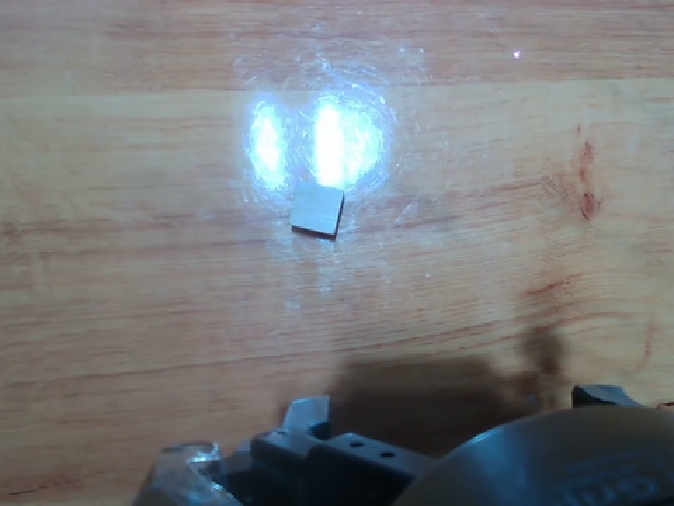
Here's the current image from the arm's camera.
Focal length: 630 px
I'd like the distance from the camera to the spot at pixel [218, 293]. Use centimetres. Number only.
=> 42.7
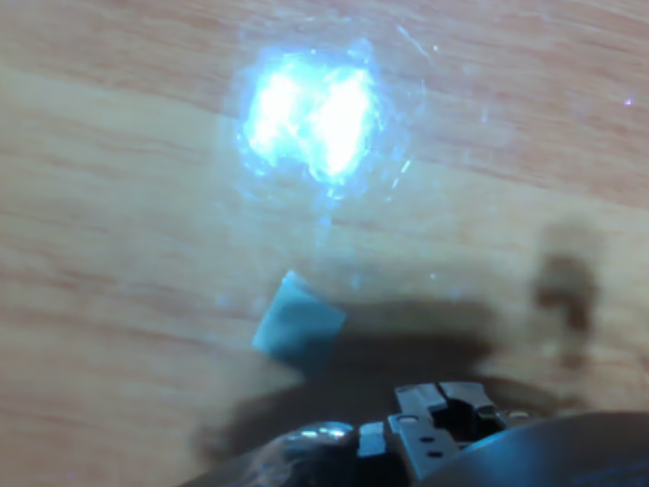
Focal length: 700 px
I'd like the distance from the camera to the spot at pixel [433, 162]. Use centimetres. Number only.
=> 31.2
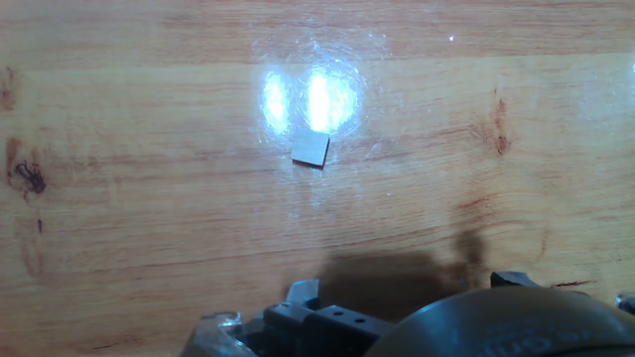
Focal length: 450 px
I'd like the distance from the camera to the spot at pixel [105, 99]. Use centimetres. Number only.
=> 42.5
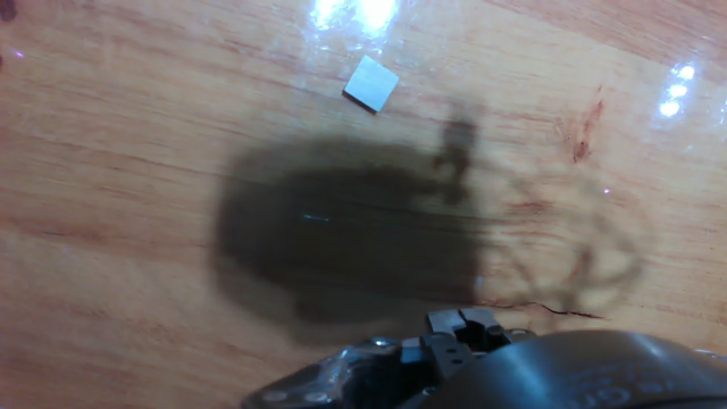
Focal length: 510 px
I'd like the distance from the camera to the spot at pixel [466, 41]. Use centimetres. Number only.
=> 38.9
